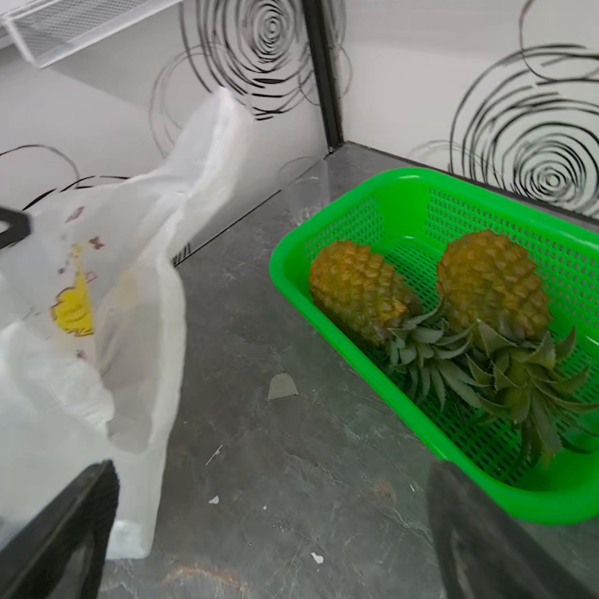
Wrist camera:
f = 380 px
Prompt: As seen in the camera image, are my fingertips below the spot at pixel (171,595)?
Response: no

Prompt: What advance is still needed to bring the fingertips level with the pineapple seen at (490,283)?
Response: 26.7 cm

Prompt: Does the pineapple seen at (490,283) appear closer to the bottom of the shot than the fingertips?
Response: no

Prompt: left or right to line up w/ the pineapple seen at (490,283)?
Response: right

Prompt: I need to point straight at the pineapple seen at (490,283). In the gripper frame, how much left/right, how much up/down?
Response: 21.2 cm right; 9.8 cm down

